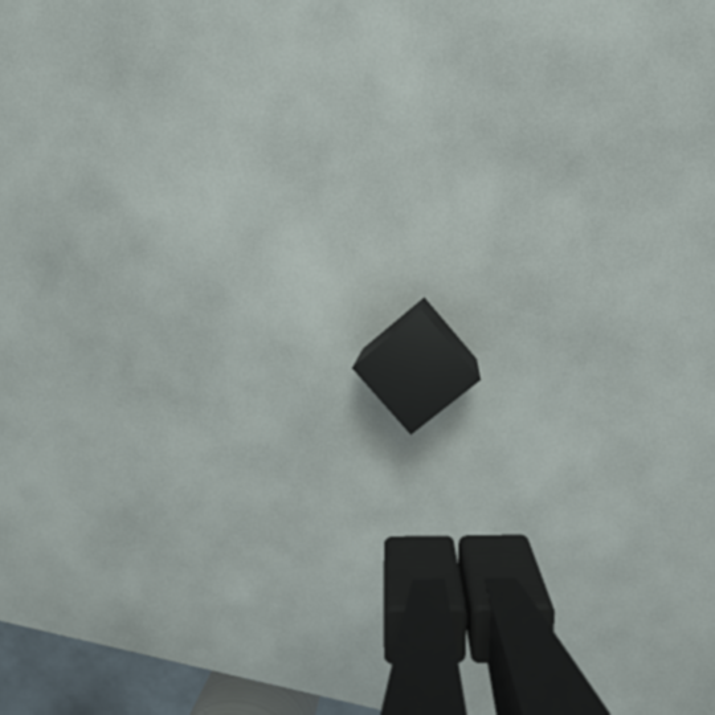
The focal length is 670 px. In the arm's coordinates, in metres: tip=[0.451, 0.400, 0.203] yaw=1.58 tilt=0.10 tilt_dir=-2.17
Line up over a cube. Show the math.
Cube: at (417, 366)
Where the gripper would land: (450, 375)
Offset right in the image ~ -0.011 m
Offset up in the image ~ 0.003 m
Image right, in the arm's axes = (cos(yaw), sin(yaw)) = (cos(1.58), sin(1.58)) = (-0.009, 1.000)
Image up, in the arm's axes = (-sin(yaw), cos(yaw)) = (-1.000, -0.009)
Move = offset right * image right + offset up * image up = -0.011 * (-0.009, 1.000) + 0.003 * (-1.000, -0.009) = (-0.003, -0.011) m
Target = tip + move = (0.451, 0.400) + (-0.003, -0.011) = (0.448, 0.389) m
Length of the move = sqrt((-0.003)**2 + (-0.011)**2) = 0.011 m
Lined up already (within 0.02 m)? 0.011 < 0.02, so yes
